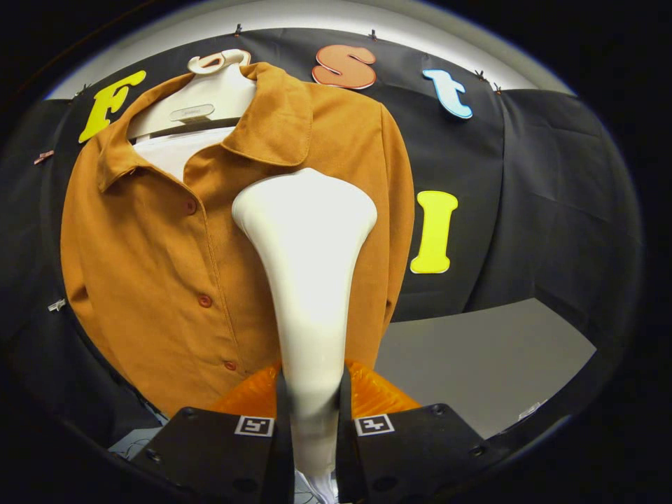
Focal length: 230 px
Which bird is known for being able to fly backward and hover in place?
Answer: The hummingbird can fly backward and hover in place.
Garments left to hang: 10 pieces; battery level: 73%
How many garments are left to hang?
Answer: 10 pieces
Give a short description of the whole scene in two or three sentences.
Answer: A garment with a collar and buttons hangs in front of a dark cloth backdrop decorated with colorful letters. In the foreground, a black gripper with square printed markers holds a smooth white object that widens at its far end. A plain gray panel sits at the lower right.
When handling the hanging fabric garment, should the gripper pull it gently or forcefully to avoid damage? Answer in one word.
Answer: Gently
Say which is nearer to the lens: point <355, 143> or point <243, 420>.
Answer: point <243, 420>
closest to cam between point <418, 129> and the brown-orange button shirt at <157, 266>?
Answer: brown-orange button shirt at <157, 266>
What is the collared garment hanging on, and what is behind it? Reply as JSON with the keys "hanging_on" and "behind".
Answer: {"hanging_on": "white hanger", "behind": "black cloth"}
Could you estimate how far point <394, 222> is from the camera (cm)?
Answer: 21.4
